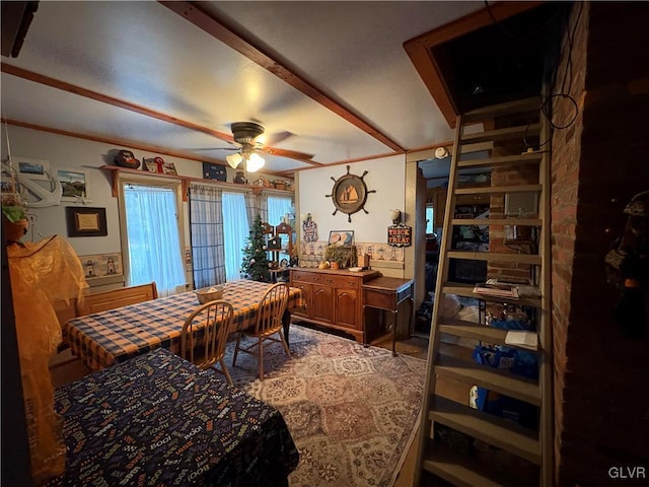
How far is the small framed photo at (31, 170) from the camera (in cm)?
237.1
